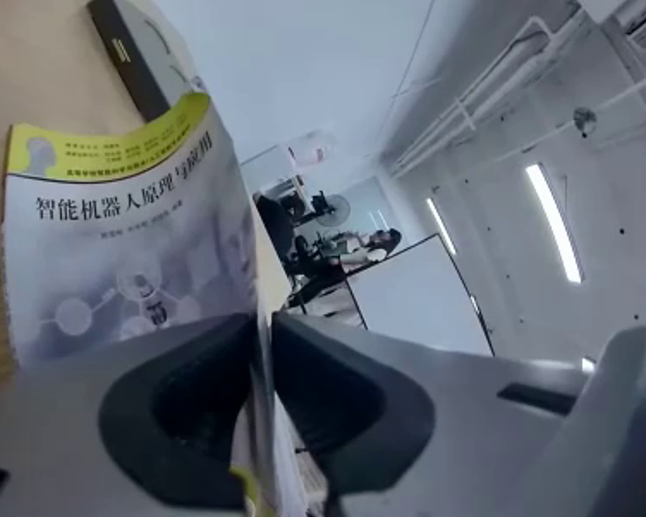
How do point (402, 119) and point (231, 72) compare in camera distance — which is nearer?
point (231, 72)

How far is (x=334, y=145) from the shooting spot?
2516 millimetres

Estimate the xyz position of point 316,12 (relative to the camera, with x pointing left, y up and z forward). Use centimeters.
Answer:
(-4.1, 112.2, 87.9)

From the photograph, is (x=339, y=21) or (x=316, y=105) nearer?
(x=339, y=21)

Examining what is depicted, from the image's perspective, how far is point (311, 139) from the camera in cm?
241.1

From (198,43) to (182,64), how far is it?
1.195 feet

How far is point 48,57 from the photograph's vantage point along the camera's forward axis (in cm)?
11.0

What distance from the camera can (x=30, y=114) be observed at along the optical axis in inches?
3.90

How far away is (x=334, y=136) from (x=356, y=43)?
132.5 cm

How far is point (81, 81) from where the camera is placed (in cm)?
15.7

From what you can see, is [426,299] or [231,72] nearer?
[231,72]

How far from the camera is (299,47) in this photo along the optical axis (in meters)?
1.079

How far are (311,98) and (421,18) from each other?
0.985 m

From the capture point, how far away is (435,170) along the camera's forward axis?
5630 millimetres

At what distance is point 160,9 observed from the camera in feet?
1.583

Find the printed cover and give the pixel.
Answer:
(119, 241)

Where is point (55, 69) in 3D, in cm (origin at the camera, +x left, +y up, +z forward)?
(25.7, 17.3, 12.1)

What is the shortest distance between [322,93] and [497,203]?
4.300m
